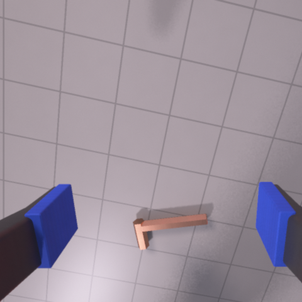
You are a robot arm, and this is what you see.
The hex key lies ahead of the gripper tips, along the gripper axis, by 6 centimeters.
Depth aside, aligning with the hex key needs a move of 1 centimeter to the left and 5 centimeters down.
